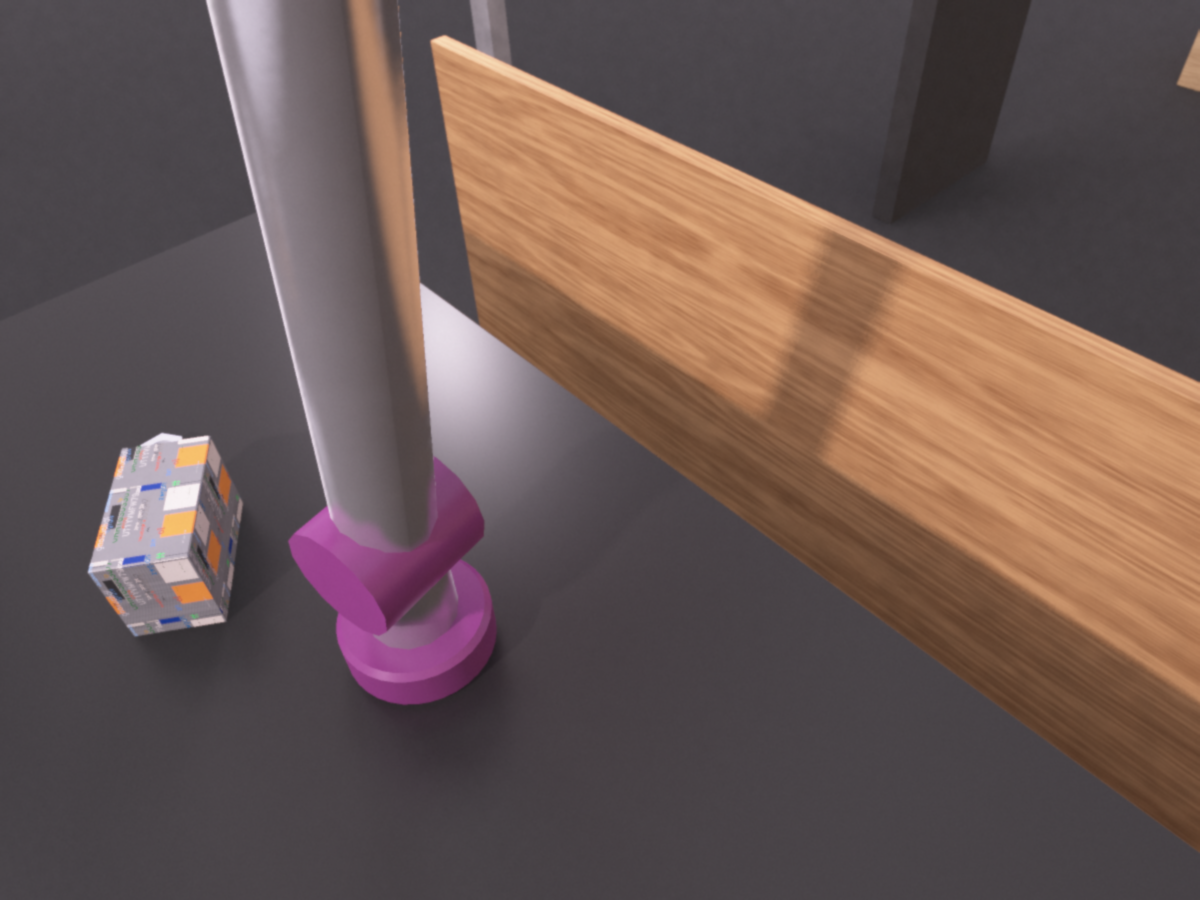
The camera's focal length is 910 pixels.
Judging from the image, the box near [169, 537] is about 134 mm long.
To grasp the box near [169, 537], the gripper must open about 92 mm.
